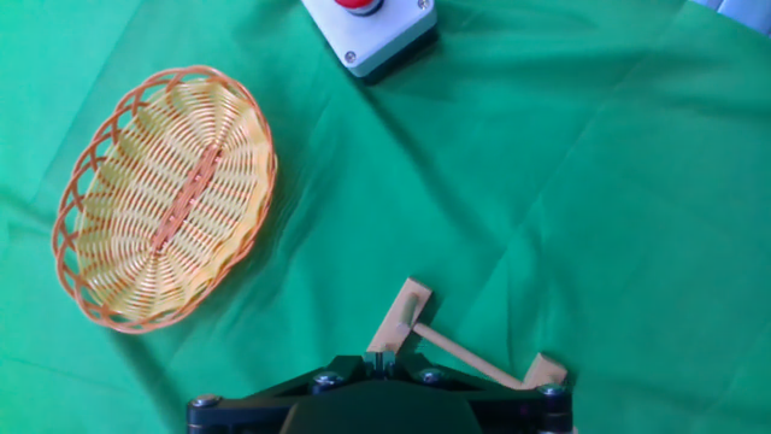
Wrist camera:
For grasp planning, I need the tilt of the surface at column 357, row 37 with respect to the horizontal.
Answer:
3 deg
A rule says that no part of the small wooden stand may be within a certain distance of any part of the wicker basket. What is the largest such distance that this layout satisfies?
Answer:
0.12 m
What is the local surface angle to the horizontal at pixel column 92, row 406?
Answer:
0 deg
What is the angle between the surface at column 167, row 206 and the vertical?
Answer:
87 deg
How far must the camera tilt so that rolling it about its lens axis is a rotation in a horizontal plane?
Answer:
9 deg
